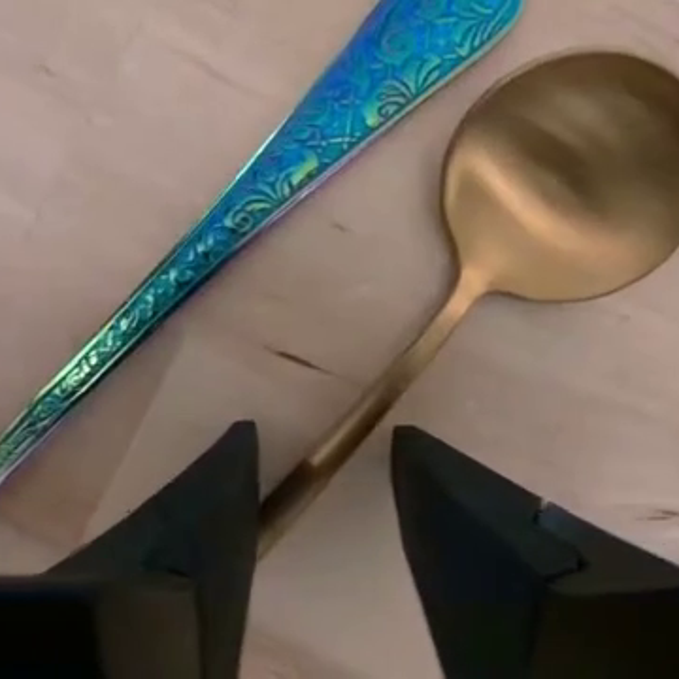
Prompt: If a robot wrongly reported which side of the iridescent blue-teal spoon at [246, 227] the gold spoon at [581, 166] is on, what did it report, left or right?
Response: Left

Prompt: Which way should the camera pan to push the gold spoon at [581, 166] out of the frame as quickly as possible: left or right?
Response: Left

